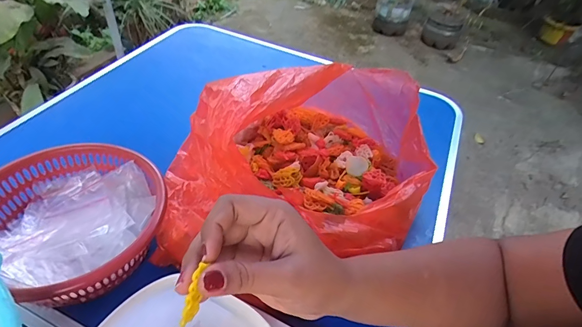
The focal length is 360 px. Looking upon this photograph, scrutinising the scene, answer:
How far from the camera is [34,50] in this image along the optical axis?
4.074ft

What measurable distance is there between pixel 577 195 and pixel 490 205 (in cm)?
36.2

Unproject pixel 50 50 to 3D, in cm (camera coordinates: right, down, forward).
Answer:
(-84.4, -39.8, 125.9)

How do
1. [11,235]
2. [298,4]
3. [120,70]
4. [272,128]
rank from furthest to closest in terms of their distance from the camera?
[298,4], [120,70], [272,128], [11,235]

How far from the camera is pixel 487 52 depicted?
2.152 metres

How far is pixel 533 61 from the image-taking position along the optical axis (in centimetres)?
207.0

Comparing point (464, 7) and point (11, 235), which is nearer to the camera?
point (11, 235)

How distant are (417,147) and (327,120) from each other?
13.0cm

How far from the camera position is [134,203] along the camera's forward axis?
0.398 m

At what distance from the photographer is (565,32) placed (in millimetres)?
2007

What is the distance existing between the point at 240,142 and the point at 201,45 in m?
0.332

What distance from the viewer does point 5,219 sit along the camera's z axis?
1.202 feet

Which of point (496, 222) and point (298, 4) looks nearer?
point (496, 222)

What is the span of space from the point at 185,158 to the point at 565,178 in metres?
1.651

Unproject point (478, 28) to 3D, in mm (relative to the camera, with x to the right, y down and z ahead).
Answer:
(1145, -824, 2191)

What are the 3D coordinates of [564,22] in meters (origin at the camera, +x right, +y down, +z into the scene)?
(1.505, -0.779, 1.974)

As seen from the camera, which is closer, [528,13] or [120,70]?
[120,70]

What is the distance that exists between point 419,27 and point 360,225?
2240 millimetres

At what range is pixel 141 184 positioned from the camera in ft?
1.326

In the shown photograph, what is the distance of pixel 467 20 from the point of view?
2094 mm

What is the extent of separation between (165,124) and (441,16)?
6.111 ft

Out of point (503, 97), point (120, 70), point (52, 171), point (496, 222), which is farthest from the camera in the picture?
point (503, 97)

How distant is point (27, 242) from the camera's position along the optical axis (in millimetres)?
337
